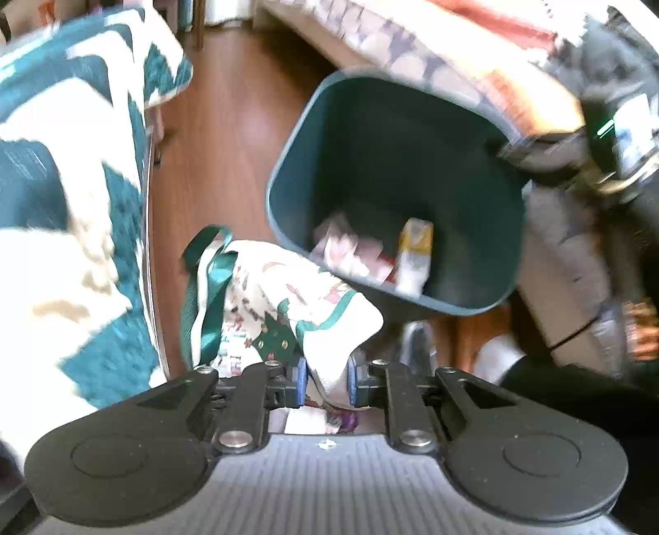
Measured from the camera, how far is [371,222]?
446mm

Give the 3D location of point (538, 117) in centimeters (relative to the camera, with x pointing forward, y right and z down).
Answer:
(28.1, 27.0, -19.6)

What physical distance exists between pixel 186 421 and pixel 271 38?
1662 mm

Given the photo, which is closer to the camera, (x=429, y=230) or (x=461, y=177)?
(x=461, y=177)

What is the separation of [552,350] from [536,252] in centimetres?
14.5

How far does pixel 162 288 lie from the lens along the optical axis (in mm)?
459

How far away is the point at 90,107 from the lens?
5.44 inches

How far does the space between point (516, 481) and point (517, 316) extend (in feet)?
1.77

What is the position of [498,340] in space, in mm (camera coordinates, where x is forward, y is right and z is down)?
(426, 277, 108)

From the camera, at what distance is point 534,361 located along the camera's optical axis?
36.0 cm

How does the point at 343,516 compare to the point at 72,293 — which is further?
the point at 72,293

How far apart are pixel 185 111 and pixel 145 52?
0.39 metres

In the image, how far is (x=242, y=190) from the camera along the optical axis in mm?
602

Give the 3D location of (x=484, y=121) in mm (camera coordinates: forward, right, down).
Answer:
(268, 170, -162)

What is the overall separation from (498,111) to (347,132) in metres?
0.22

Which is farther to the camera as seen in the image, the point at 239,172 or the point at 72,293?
the point at 239,172

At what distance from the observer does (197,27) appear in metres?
0.94

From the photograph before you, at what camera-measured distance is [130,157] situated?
229 millimetres

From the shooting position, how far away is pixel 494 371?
1.313 feet

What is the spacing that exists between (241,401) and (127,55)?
0.36 meters

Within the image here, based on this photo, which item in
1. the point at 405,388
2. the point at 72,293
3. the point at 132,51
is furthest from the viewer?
the point at 132,51

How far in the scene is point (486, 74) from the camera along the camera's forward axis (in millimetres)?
327

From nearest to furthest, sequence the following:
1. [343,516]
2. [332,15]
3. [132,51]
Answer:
[343,516] → [132,51] → [332,15]
